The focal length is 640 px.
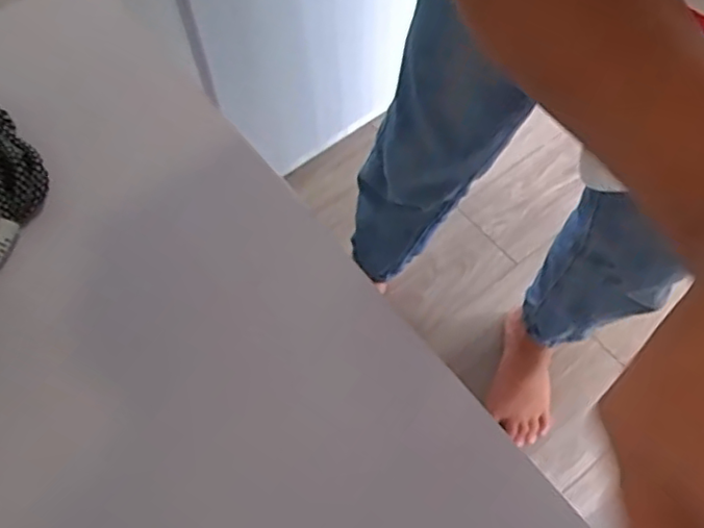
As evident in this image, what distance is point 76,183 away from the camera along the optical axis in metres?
0.537

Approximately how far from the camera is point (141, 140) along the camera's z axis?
590 mm

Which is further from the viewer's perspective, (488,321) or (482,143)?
(488,321)

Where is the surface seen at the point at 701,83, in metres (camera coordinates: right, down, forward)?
(0.129, -0.067, 0.241)

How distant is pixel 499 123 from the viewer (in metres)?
0.626

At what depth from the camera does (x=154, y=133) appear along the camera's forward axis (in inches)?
23.75

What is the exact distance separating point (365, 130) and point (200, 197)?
71.2 centimetres

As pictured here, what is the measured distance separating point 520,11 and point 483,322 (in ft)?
2.715

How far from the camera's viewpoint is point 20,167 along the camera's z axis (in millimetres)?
439

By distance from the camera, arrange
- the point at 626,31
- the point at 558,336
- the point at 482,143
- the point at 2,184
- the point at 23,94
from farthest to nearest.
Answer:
the point at 558,336 → the point at 482,143 → the point at 23,94 → the point at 2,184 → the point at 626,31

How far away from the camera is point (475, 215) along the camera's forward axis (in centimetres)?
117.2

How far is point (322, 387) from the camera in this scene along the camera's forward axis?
1.769 feet

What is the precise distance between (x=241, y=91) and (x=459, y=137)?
0.413m

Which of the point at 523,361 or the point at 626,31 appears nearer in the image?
the point at 626,31

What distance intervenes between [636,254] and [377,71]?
1.811 ft

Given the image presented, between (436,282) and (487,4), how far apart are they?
84.9 cm

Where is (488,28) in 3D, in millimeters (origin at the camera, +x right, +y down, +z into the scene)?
(60, -103, 280)

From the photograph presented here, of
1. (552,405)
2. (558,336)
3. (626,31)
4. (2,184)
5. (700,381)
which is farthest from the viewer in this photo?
(552,405)

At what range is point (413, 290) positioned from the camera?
1100mm

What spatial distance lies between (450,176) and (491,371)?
0.424 metres

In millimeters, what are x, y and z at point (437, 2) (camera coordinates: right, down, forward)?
(77, -236, 574)

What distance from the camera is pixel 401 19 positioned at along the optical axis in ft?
3.282
